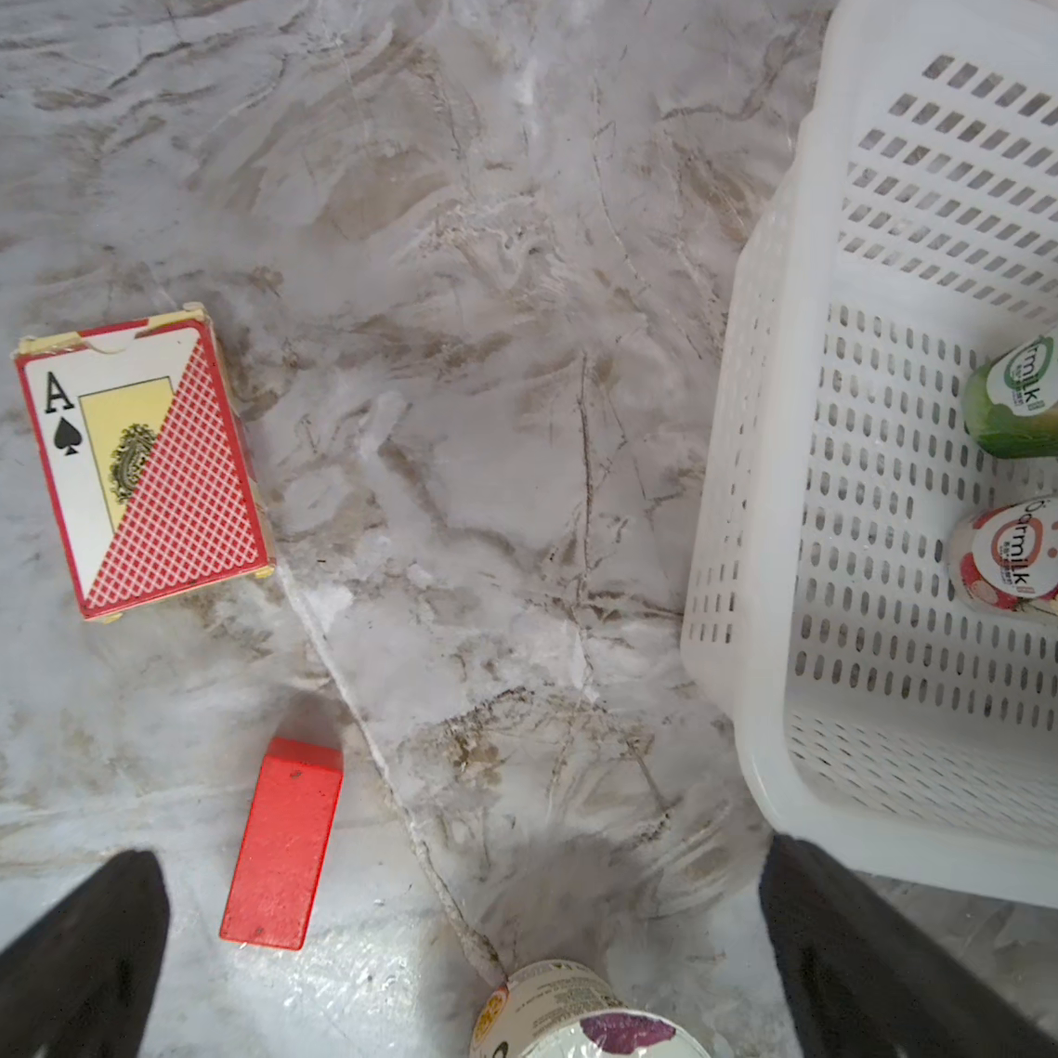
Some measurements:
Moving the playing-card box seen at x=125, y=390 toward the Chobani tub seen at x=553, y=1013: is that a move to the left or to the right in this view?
right

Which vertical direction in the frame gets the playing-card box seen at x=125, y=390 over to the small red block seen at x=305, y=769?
down

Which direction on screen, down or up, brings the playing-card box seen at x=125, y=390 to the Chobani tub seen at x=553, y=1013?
down

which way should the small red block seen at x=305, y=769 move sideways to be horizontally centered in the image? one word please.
right

